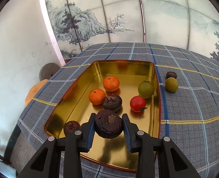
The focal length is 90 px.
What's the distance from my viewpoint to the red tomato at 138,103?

0.156 m.

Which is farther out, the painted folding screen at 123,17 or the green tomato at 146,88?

The painted folding screen.

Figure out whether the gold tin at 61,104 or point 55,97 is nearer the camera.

The gold tin at 61,104.

